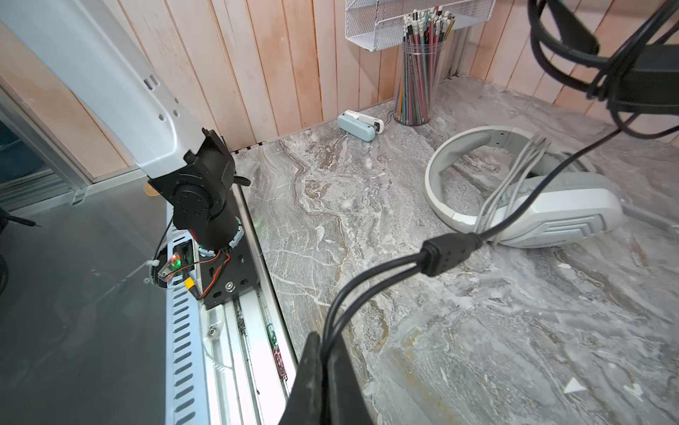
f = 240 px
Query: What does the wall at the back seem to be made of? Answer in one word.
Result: Wood
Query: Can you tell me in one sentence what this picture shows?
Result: A white headset, a cup of pencils and a small pale blue and white object sit on a desk, with black cables in front and a white and black mechanical device with exposed wires at the left.
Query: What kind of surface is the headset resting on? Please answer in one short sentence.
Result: It rests on a grey, marble-patterned tabletop.
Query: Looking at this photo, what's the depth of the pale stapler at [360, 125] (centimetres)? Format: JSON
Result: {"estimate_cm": 50.8}
